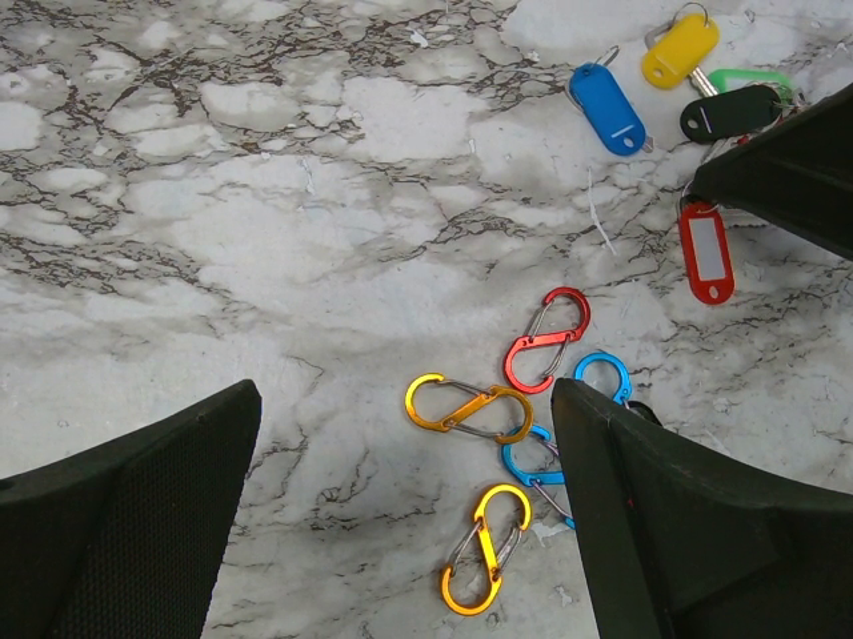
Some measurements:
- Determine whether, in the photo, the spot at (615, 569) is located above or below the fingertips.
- The spot at (615, 569) appears below the fingertips in the photo.
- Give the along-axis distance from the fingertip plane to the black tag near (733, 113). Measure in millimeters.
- About 160 millimeters.
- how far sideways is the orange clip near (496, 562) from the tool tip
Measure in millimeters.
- Looks like 32 millimeters to the right.
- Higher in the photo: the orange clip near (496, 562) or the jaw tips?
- In the photo, the jaw tips appear higher than the orange clip near (496, 562).
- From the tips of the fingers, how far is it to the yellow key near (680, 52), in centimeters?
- Close to 23.1 centimeters.
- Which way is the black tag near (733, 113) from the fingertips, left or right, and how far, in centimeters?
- I'd say 15.7 centimeters to the right.
